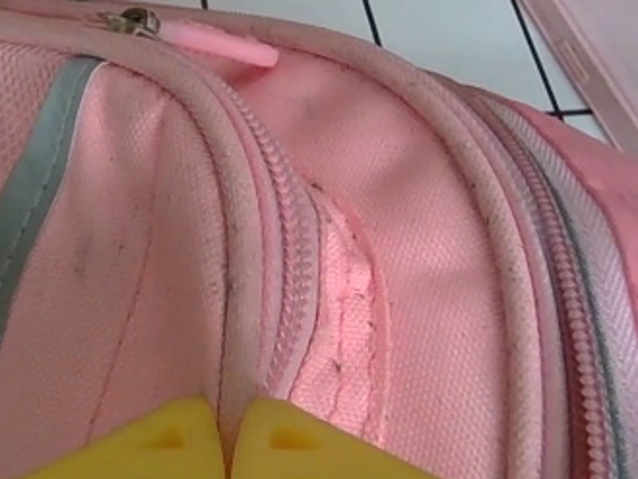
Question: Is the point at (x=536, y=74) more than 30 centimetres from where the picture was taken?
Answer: Yes

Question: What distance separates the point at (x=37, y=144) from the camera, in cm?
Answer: 13.3 centimetres, roughly.

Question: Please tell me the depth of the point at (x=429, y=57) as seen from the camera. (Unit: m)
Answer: Estimated at 0.457 metres.

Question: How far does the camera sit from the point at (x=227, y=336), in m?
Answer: It's roughly 0.098 metres from the lens.

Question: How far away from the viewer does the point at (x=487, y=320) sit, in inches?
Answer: Estimated at 4.8 inches.

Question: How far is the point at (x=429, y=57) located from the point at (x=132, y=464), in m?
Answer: My estimate is 0.411 metres.

